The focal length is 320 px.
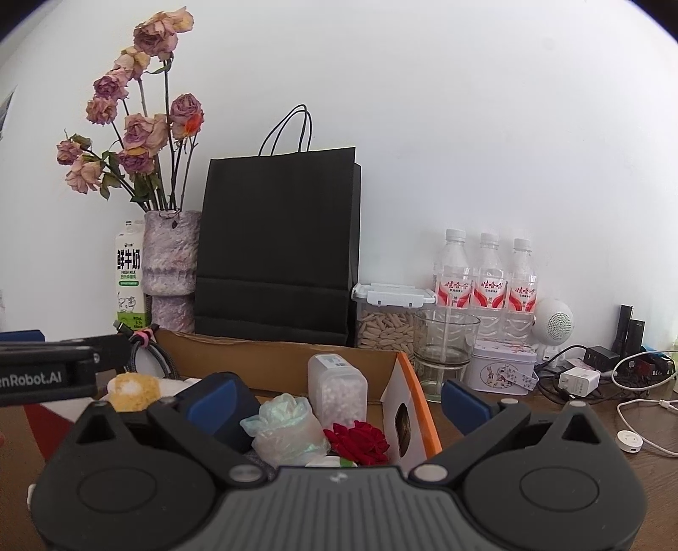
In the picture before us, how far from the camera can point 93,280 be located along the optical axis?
656 mm

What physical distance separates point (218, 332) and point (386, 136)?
0.441 metres

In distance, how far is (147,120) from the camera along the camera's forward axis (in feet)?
1.151

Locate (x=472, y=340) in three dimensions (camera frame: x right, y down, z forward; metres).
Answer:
(0.180, 0.046, 0.401)

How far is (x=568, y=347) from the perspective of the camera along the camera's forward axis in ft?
1.552

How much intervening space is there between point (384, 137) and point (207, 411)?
0.535 metres

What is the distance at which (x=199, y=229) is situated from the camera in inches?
18.37

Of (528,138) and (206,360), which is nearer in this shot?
(206,360)

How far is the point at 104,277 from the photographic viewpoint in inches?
25.45

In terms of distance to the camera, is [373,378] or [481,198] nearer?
[373,378]

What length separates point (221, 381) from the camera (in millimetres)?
117

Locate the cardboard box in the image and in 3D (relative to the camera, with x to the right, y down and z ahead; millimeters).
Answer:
[280,360], at (-70, 64, 360)

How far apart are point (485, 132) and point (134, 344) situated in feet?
2.081

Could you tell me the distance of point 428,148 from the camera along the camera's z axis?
0.488 metres

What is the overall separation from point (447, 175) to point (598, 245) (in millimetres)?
341

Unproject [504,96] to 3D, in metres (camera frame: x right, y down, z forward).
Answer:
(0.312, -0.399, 0.441)

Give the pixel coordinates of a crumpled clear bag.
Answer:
(286, 428)

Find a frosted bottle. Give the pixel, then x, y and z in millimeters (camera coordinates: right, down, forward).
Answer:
(337,388), at (-2, 73, 274)

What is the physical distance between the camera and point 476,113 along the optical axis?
18.10 inches

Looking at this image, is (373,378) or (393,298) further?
(393,298)
